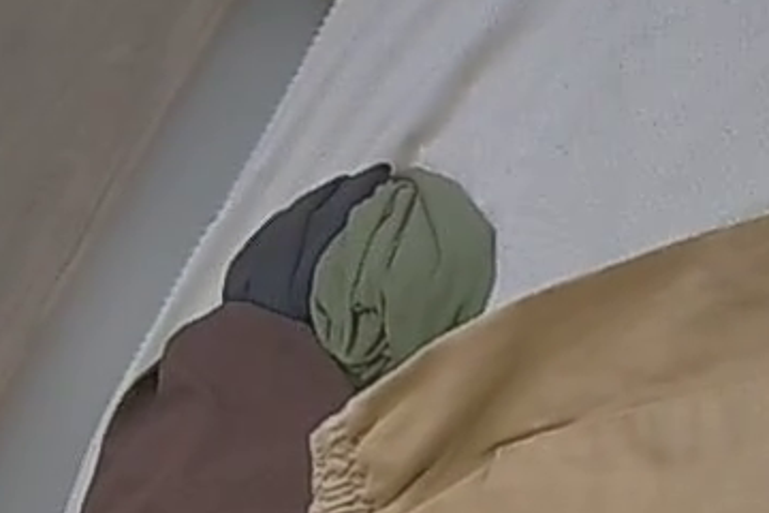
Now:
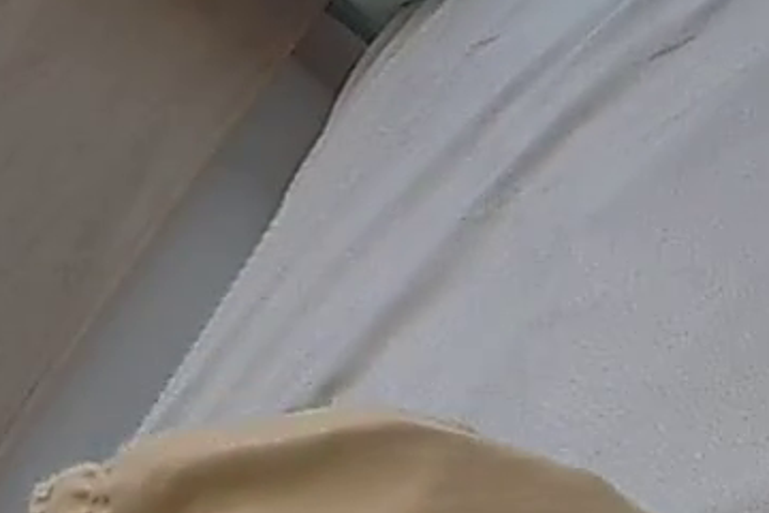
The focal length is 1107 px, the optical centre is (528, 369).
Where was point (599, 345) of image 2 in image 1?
[698, 47]
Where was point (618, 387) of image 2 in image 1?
[723, 80]
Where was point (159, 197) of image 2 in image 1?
out of view
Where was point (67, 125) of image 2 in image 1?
out of view
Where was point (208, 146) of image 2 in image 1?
out of view
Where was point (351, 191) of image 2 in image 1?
out of view
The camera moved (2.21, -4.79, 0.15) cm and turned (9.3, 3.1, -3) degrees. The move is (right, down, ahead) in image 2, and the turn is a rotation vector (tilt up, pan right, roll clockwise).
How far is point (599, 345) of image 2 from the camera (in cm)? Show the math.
Match in image 1: (698, 47)
Lens distortion: too large to triangulate
Depth ≈ 48.6 cm
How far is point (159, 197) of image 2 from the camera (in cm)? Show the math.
Match in image 1: out of view, so can't triangulate
Depth ≈ 121.5 cm
